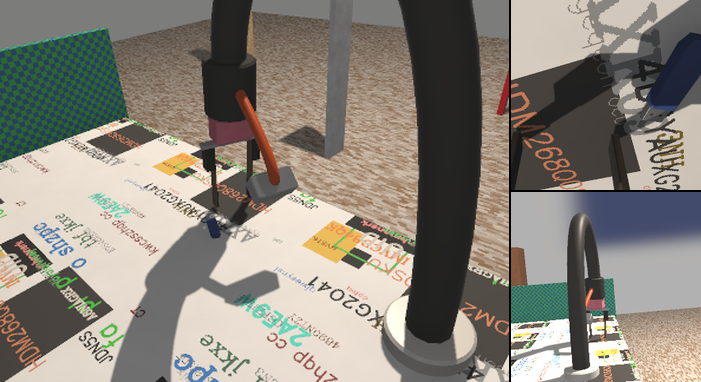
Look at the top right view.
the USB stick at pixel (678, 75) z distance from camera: 5 in.
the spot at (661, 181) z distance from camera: 8 in.
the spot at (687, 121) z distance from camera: 6 in.
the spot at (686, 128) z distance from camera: 6 in.
